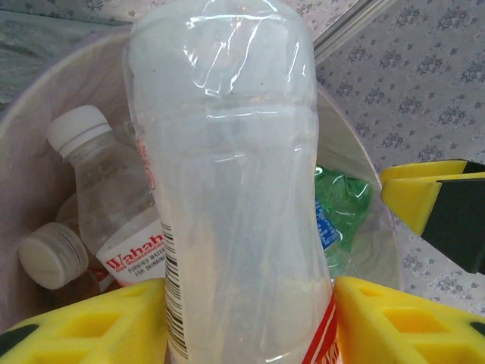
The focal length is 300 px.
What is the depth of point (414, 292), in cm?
72.0
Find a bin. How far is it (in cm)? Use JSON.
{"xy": [85, 76], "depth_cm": 15.3}
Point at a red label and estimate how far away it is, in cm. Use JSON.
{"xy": [322, 352], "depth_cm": 7.7}
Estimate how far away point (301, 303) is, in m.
0.073
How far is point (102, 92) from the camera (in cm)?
17.9
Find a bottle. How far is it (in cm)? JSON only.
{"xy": [221, 89], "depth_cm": 6.7}
